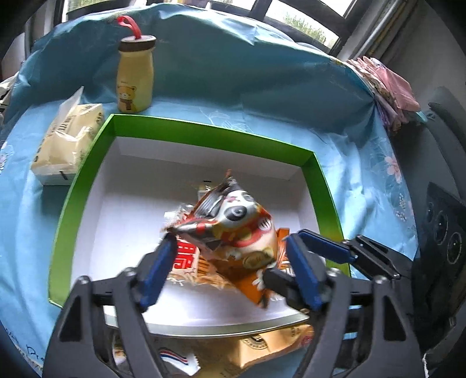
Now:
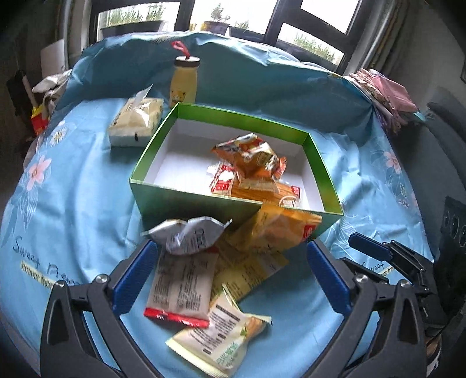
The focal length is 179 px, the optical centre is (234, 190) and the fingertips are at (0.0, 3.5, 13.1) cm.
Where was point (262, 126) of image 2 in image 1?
[242, 143]
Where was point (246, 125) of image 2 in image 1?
[218, 143]
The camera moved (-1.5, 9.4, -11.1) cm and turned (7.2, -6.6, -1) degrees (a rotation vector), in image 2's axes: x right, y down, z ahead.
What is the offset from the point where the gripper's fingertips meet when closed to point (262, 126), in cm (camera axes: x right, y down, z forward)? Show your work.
Match in image 1: (242, 143)
Lens distortion: too large to triangulate
Depth by eye ≈ 33.0 cm
Right of the camera ≈ 5.5 cm
Down from the camera ≈ -12.5 cm
Offset = (right, down, depth) - fingertips = (5.5, -12.5, 33.0) - (0.0, 3.5, 13.1) = (5.5, -16.0, 19.9) cm
Is that point where the fingertips would close? no
